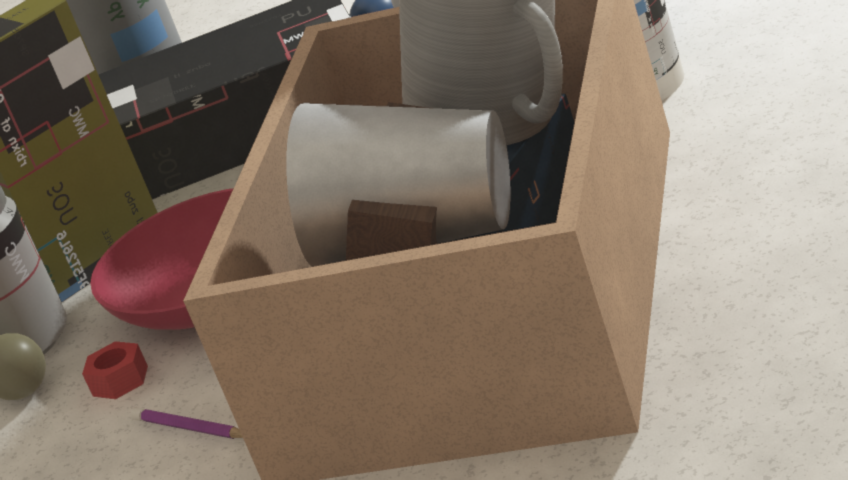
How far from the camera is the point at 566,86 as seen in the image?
1.228 meters

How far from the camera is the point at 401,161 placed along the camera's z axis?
102.5 cm

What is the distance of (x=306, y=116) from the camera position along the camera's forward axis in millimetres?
1048

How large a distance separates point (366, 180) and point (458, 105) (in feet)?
0.338

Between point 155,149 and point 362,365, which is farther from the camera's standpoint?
point 155,149

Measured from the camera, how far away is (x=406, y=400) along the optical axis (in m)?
1.008

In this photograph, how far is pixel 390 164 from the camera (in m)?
1.025

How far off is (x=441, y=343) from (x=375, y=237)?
7.4cm

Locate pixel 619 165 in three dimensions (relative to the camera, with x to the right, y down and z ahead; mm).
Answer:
(103, -39, 1070)

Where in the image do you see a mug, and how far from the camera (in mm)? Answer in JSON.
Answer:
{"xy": [483, 59], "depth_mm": 1088}

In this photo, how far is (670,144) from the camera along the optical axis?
4.044 feet

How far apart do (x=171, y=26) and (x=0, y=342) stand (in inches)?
14.24

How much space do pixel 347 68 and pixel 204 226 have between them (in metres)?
0.141

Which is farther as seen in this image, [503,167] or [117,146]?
[117,146]

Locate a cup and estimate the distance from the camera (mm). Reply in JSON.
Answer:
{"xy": [394, 170], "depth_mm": 1025}

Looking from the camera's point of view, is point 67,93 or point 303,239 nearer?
point 303,239

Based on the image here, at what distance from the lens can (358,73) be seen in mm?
1245

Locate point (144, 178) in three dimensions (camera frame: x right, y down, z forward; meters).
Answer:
(-0.190, -0.042, 1.378)

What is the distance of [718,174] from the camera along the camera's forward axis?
3.887ft
